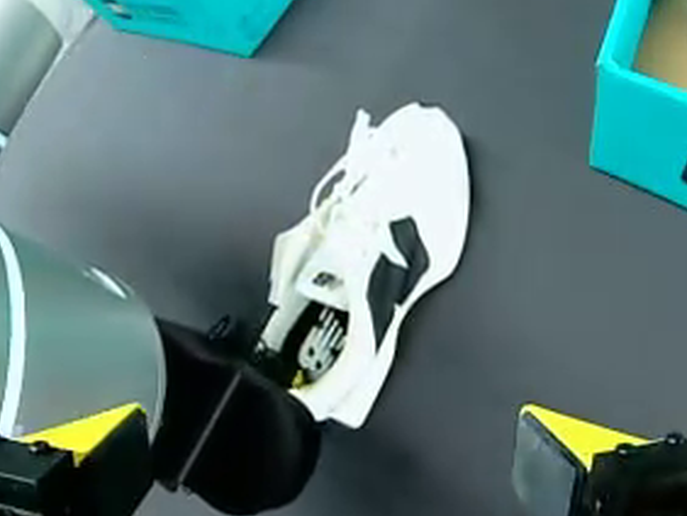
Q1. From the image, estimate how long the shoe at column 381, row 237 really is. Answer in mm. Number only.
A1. 250

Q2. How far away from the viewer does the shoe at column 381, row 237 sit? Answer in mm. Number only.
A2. 386

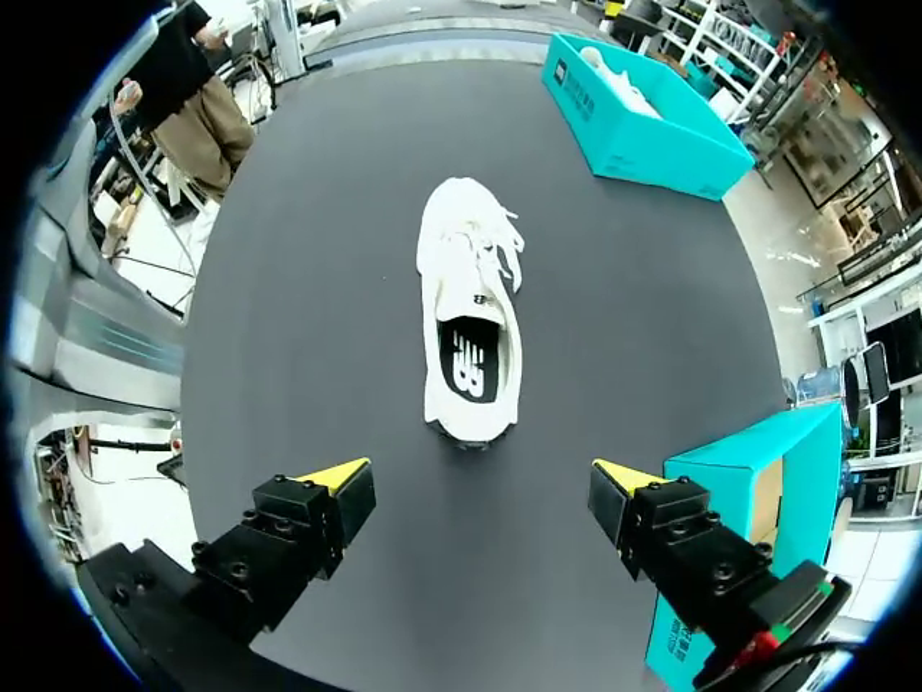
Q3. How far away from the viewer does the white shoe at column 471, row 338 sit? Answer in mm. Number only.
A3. 285

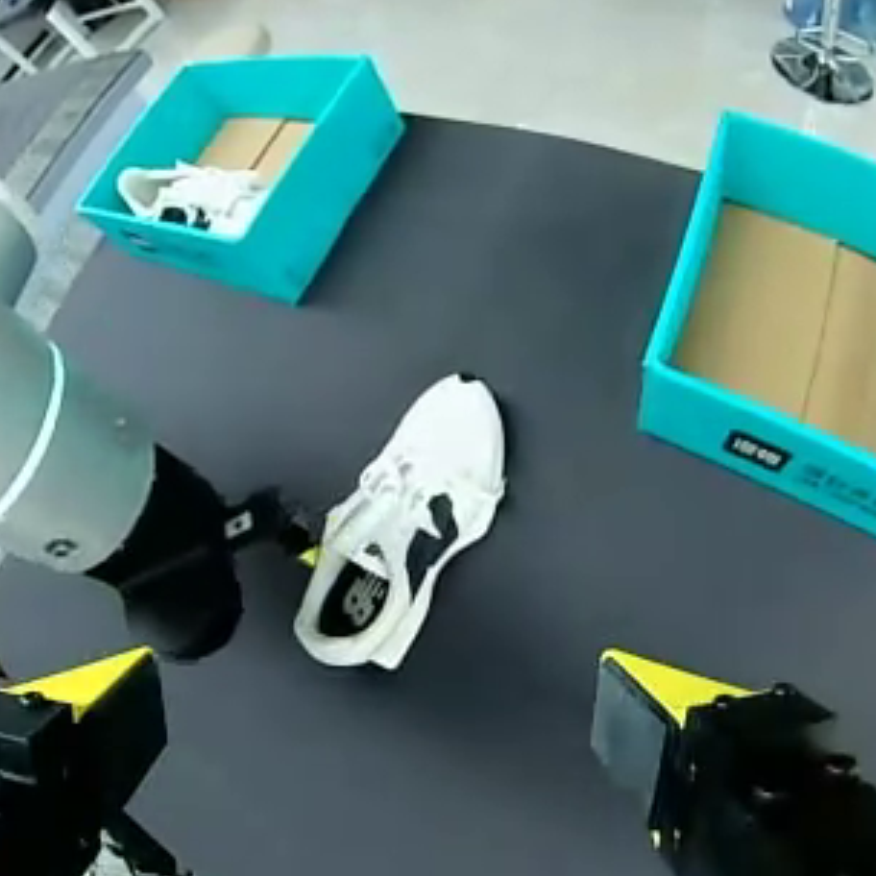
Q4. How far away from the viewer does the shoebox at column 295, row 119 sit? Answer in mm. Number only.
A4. 837

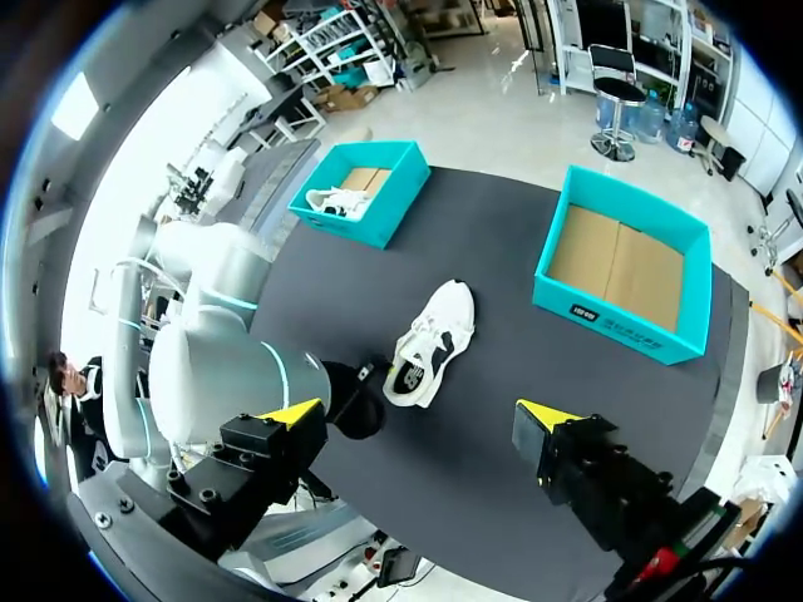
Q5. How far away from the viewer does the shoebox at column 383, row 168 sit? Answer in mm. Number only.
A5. 836

